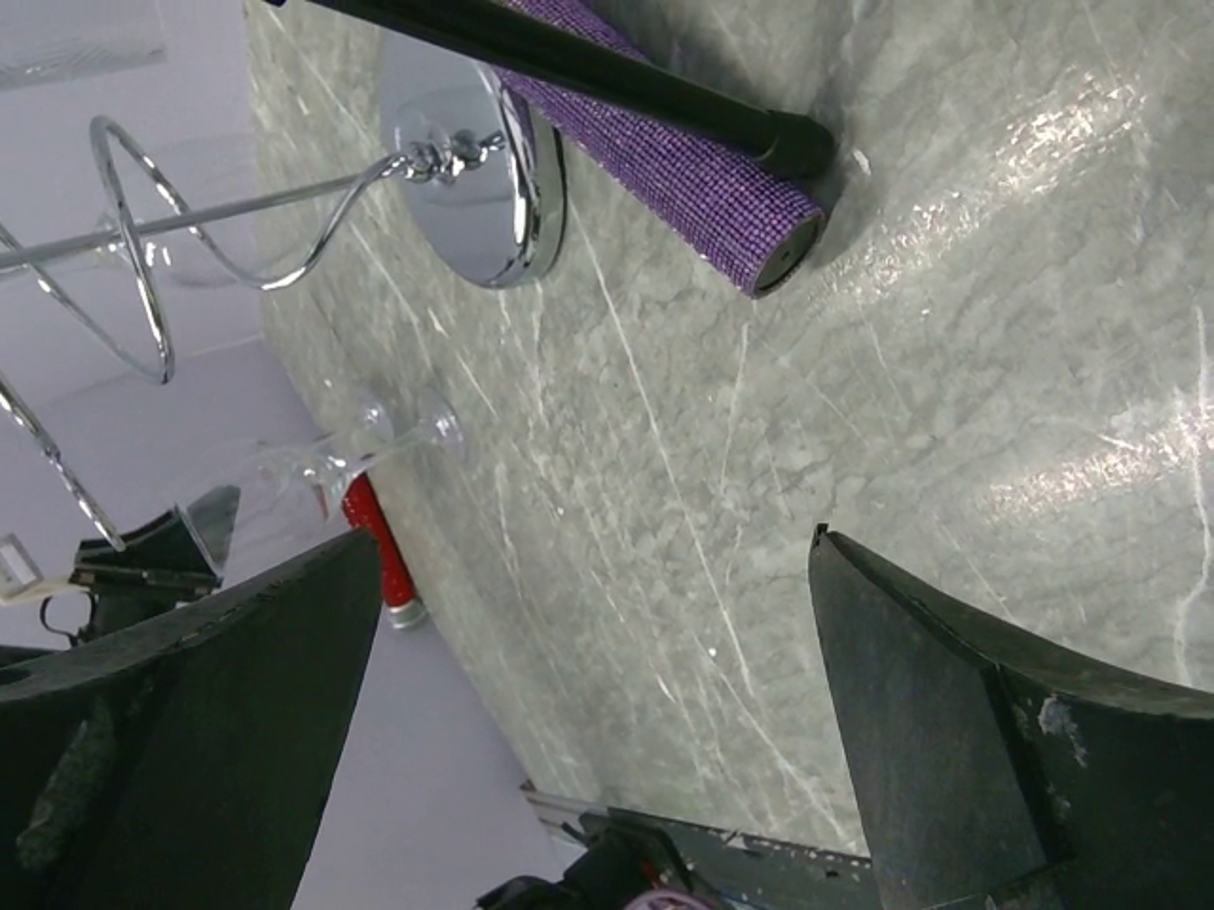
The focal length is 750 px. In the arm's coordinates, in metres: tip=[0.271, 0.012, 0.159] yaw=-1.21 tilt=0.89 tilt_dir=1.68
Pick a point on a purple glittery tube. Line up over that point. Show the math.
Purple glittery tube: pixel (744, 218)
Spot straight below the gripper: (985, 314)
Error right in the picture ≈ -0.068 m
Error up in the picture ≈ 0.017 m
Picture right, in the arm's axes = (cos(yaw), sin(yaw)) = (cos(-1.21), sin(-1.21)) = (0.353, -0.936)
Picture up, in the arm's axes = (-sin(yaw), cos(yaw)) = (0.936, 0.353)
Move = error right * picture right + error up * picture up = -0.068 * (0.353, -0.936) + 0.017 * (0.936, 0.353) = (-0.008, 0.070) m
Goal = tip + move = (0.271, 0.012) + (-0.008, 0.070) = (0.263, 0.082) m
Length of the move = sqrt((-0.008)^2 + 0.070^2) = 0.070 m
Lined up before the move (within 0.02 m)? 0.070 >= 0.02, so no
